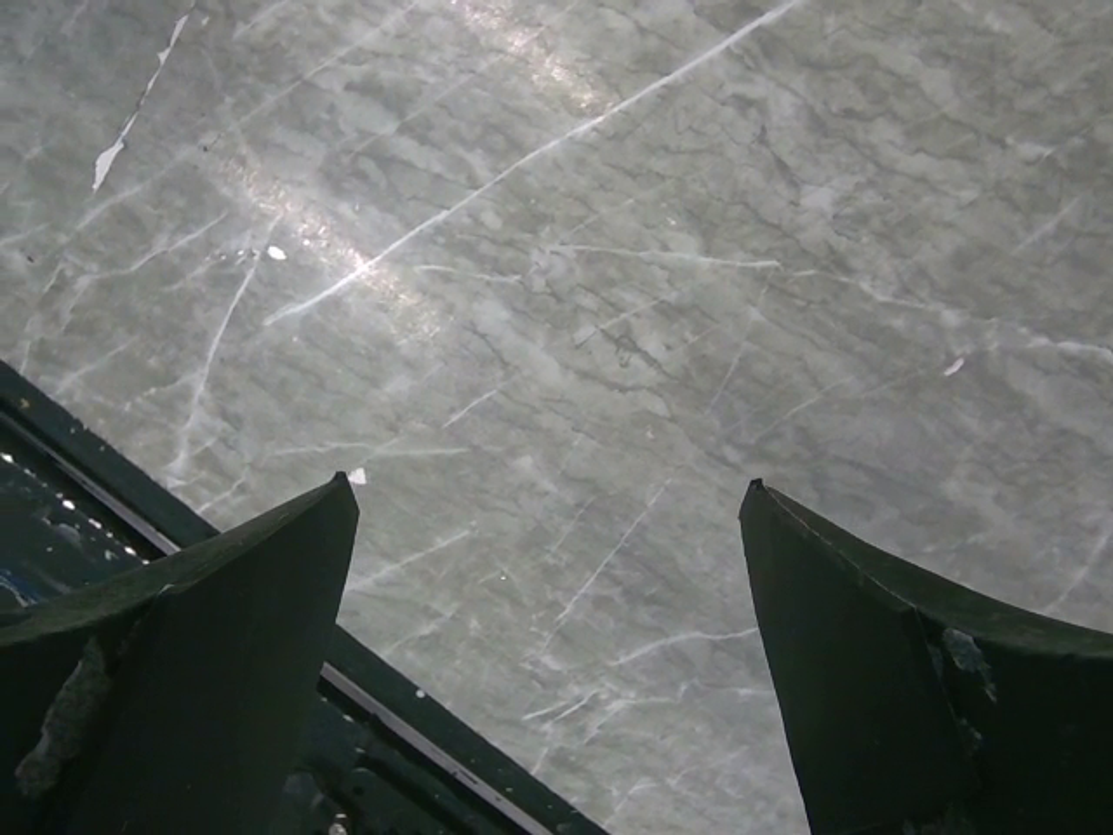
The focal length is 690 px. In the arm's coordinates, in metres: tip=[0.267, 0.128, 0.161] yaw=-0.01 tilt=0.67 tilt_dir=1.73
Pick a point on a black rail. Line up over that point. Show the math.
Black rail: at (105, 524)
Going straight down, the gripper lands at: (608, 380)
Offset right in the image ≈ -0.257 m
Offset up in the image ≈ -0.080 m
Image right, in the arm's axes = (cos(yaw), sin(yaw)) = (cos(-0.01), sin(-0.01)) = (1.000, -0.010)
Image up, in the arm's axes = (-sin(yaw), cos(yaw)) = (0.010, 1.000)
Move = offset right × image right + offset up × image up = -0.257 × (1.000, -0.010) + (-0.080) × (0.010, 1.000) = (-0.258, -0.077) m
New position = tip + move = (0.267, 0.128) + (-0.258, -0.077) = (0.009, 0.051) m
Length of the move = √((-0.258)² + (-0.077)²) = 0.269 m
Lined up before moving (within 0.02 m)? 0.269 ≥ 0.02, so no
